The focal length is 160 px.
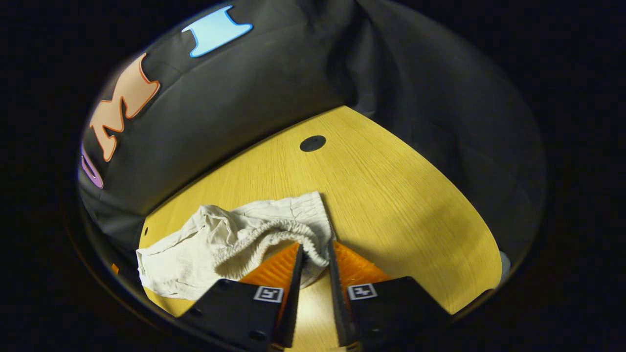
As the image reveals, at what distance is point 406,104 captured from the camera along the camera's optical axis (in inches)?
14.91

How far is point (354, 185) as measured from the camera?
0.680ft

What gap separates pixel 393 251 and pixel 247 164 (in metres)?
0.347

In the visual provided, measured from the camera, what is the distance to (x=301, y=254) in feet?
0.368

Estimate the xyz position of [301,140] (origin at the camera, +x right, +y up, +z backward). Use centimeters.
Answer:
(-2.8, 9.8, -33.5)

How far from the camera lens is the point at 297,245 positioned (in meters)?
0.128

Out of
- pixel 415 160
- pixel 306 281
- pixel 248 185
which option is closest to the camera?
pixel 306 281

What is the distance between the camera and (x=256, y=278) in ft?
0.247

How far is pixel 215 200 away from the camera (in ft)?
0.956

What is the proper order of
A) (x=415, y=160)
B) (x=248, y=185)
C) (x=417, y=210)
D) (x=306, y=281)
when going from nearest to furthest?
(x=306, y=281) → (x=417, y=210) → (x=415, y=160) → (x=248, y=185)

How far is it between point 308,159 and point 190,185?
0.421m

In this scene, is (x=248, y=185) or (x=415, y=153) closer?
(x=415, y=153)

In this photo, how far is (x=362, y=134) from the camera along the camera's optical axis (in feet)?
0.928

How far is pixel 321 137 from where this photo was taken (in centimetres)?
32.0

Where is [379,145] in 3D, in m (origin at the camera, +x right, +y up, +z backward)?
(0.112, 0.066, -0.246)

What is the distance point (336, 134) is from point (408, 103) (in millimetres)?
306

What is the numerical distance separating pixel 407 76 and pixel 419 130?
0.206m

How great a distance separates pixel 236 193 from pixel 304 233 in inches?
8.04

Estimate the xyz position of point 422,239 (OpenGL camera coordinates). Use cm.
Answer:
(11.5, -7.2, -12.5)

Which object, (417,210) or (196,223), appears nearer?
(417,210)

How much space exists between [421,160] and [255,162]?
33.2 cm

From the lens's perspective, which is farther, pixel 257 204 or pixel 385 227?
pixel 257 204

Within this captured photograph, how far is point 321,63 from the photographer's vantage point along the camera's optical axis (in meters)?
0.276
